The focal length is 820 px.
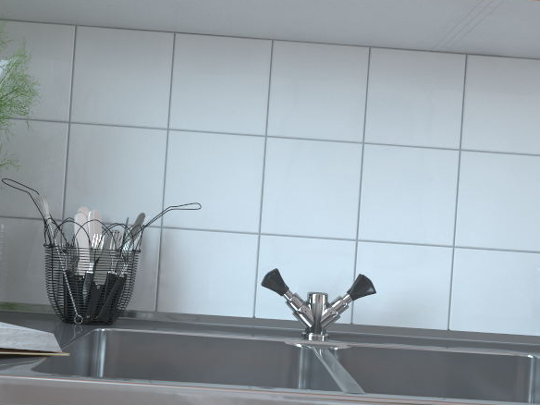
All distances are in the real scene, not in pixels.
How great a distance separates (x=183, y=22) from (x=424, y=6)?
444 mm

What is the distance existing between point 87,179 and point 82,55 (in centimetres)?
24

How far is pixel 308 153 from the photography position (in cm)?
157

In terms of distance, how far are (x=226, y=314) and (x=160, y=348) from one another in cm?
21

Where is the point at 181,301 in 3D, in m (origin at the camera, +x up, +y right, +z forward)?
(-0.19, -0.17, 1.55)

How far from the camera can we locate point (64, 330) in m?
1.29

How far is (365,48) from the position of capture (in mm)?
1584

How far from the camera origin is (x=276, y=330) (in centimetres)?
150

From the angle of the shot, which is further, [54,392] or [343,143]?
[343,143]

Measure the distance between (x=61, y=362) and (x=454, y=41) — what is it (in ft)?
2.95

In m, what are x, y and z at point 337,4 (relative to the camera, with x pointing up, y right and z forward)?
(0.32, 0.11, 1.33)

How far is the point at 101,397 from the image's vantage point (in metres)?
0.87

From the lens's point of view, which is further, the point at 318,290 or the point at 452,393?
the point at 318,290

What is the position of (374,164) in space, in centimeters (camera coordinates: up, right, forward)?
(7, 20, 157)

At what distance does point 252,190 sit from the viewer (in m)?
1.56

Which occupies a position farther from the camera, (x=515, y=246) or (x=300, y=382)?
(x=515, y=246)

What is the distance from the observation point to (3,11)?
1503mm

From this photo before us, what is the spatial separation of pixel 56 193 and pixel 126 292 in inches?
10.8

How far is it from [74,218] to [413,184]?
2.13 ft

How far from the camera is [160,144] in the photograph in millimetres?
1558

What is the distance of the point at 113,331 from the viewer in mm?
1367

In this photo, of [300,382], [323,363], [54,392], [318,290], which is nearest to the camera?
[54,392]

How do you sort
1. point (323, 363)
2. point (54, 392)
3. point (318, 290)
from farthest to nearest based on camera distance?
1. point (318, 290)
2. point (323, 363)
3. point (54, 392)
